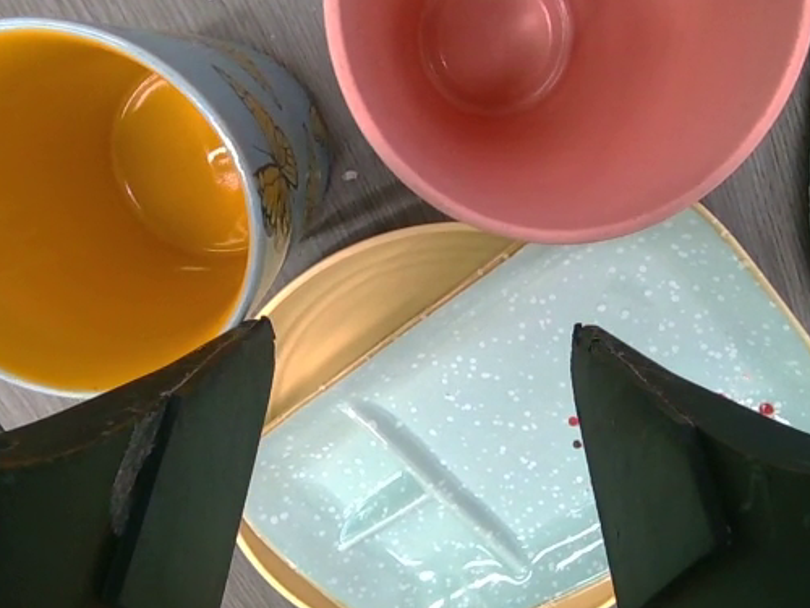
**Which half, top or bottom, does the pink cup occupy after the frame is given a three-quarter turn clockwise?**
Top

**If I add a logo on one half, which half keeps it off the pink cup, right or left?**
Left

